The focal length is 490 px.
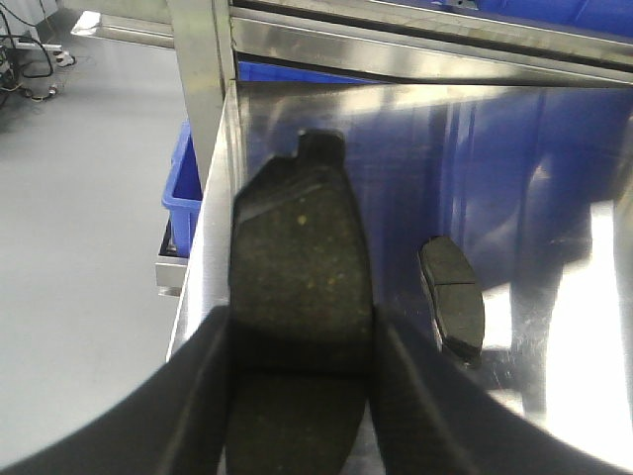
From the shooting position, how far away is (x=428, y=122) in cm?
52.6

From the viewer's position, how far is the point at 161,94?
1917 mm

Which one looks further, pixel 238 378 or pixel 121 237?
pixel 121 237

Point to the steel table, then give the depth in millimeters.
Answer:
[554,178], 476 millimeters

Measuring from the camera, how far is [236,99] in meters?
0.552

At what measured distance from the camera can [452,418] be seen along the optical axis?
0.232ft

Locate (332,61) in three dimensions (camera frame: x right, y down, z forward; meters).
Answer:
(0.035, -0.173, 0.553)

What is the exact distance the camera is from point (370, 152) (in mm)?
488

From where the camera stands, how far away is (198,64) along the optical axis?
566 mm

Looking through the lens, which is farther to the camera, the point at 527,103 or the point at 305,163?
the point at 527,103

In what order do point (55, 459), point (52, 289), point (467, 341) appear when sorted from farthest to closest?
point (52, 289) → point (467, 341) → point (55, 459)

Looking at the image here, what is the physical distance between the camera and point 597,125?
547 millimetres

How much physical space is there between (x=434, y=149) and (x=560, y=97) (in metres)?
0.197

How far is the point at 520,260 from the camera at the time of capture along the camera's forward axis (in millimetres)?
399

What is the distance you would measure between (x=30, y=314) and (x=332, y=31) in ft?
3.514

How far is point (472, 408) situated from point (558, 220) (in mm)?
414

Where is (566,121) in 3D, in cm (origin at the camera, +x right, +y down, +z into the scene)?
(29.4, -10.4, 54.4)
